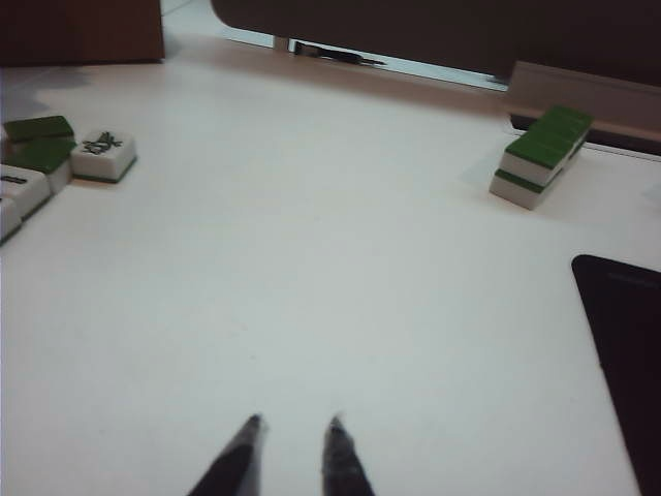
The depth of the spot at pixel (8, 421) is 205 millimetres.
The extra depth of the spot at pixel (415, 388) over the spot at pixel (22, 448) is 53 millimetres.
From the lens, the spot at pixel (439, 395) is about 248 millimetres away.
Along the camera's viewing axis, the spot at pixel (184, 454) is 205 millimetres out.
Seen from the camera, of the spot at pixel (73, 79) and the spot at pixel (422, 32) the further one is the spot at pixel (422, 32).
The direct distance between the spot at pixel (8, 421) and the spot at pixel (184, 454) works out to 78 millimetres.
